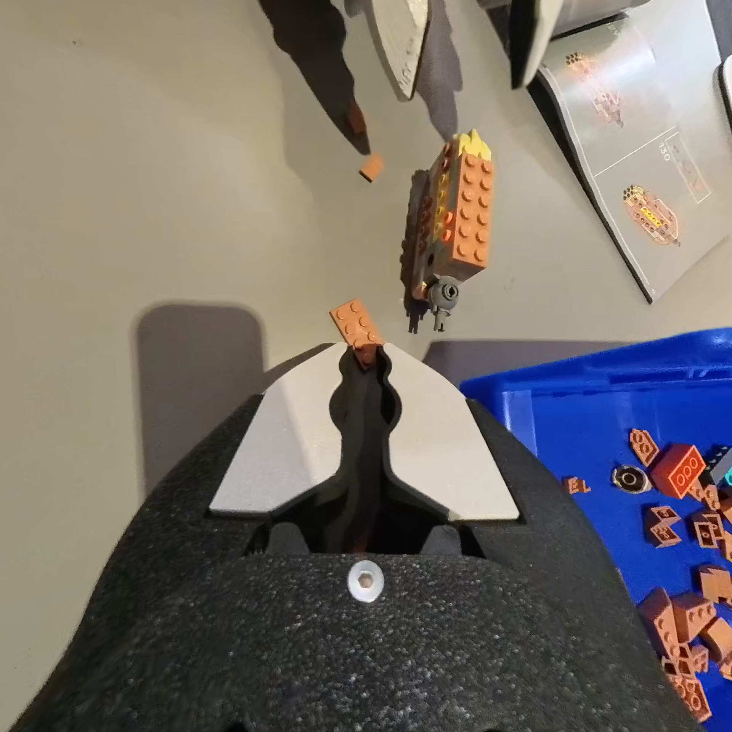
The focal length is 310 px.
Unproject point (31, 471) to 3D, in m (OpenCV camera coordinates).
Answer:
(-0.120, 0.038, 0.110)

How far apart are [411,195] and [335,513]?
0.163 metres

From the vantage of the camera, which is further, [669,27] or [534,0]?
[669,27]

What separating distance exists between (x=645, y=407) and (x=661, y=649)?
13.6cm

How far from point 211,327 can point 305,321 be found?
0.132 ft

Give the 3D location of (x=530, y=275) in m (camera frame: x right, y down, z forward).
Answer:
(0.100, -0.055, 0.187)

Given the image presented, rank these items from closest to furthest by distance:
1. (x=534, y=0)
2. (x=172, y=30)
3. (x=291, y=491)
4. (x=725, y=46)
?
1. (x=291, y=491)
2. (x=534, y=0)
3. (x=172, y=30)
4. (x=725, y=46)

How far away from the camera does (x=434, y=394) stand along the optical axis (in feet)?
0.320

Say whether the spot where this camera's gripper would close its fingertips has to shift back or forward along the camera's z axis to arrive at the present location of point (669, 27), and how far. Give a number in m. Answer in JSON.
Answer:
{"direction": "forward", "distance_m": 0.113}

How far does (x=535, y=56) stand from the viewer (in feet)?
0.417

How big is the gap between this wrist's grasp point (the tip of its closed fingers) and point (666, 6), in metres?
0.406

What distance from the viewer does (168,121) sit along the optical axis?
0.136 metres

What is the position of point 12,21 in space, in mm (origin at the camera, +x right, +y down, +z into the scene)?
(-141, -138, 123)

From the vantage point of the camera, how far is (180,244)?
0.132 m

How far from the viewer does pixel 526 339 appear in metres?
0.181

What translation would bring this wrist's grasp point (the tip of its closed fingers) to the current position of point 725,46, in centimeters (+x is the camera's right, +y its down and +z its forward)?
(32.8, -28.3, 13.5)

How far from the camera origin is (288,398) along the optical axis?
94mm

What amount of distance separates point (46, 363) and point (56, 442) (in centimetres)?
2.9

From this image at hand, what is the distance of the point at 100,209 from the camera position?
125 millimetres

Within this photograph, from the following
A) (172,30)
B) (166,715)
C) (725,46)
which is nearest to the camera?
(166,715)

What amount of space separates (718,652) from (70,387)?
368 mm

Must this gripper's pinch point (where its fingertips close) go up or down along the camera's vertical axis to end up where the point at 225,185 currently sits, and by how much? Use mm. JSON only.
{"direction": "up", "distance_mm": 74}

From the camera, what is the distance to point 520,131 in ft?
0.646

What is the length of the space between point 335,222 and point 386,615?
0.155 metres

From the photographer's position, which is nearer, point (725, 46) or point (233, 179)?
point (233, 179)

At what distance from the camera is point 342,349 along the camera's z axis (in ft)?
0.391
